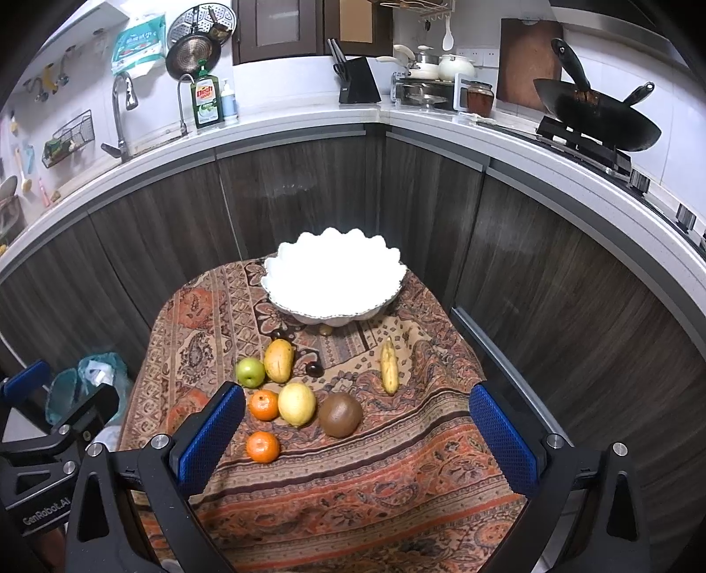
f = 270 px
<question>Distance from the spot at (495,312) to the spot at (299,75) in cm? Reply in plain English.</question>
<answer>Looks like 115.9 centimeters.</answer>
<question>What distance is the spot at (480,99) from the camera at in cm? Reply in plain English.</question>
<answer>It's 69.7 centimeters away.</answer>
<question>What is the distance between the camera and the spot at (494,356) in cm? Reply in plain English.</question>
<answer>I'd say 51.8 centimeters.</answer>
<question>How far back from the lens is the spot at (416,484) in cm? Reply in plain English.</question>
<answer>It's about 28.9 centimeters away.</answer>
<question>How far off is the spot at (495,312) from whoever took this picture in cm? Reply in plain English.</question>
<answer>Roughly 49.2 centimeters.</answer>
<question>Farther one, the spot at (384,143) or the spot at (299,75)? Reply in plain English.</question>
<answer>I think the spot at (299,75).</answer>
